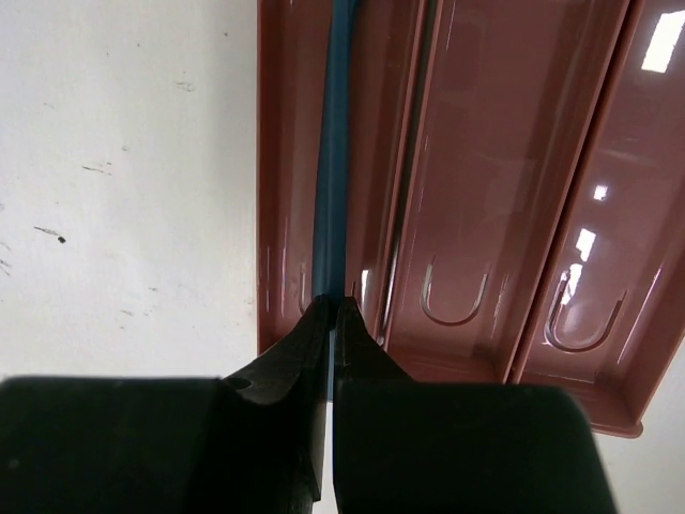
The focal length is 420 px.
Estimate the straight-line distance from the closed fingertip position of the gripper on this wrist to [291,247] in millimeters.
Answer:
31

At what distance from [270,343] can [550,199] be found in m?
0.122

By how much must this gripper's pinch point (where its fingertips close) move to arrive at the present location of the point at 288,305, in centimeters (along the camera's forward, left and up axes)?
(2.7, 2.1, -0.3)

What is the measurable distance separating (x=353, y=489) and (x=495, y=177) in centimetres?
13.1

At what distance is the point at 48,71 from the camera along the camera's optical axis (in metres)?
0.155

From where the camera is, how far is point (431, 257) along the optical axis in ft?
0.520

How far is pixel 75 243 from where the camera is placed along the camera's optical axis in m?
0.188

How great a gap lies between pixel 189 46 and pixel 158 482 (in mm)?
149

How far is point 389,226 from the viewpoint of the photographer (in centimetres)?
15.5

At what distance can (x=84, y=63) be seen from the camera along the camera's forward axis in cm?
15.2

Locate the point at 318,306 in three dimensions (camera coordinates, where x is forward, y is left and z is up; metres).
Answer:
(0.131, 0.010, -0.016)

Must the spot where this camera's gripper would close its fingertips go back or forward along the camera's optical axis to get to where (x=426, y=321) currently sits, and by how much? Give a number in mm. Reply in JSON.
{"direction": "forward", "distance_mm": 21}

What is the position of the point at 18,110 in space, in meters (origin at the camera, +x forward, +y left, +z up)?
(0.165, 0.132, 0.057)

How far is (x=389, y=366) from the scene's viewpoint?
8.6 cm

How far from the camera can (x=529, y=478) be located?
0.029 metres

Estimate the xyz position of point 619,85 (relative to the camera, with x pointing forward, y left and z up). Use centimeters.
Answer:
(12.4, -8.0, 5.0)

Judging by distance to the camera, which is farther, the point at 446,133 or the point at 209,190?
the point at 209,190

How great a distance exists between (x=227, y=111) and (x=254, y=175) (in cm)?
2.4

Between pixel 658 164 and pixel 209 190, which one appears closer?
pixel 658 164

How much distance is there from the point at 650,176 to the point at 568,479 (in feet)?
0.451

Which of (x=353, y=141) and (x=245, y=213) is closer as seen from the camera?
(x=353, y=141)

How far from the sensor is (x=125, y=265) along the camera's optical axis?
0.188 metres

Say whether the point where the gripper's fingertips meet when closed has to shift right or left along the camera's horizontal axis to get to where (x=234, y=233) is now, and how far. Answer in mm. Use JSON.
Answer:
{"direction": "left", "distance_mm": 42}

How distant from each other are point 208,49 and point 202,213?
61mm

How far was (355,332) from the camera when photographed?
0.351 feet
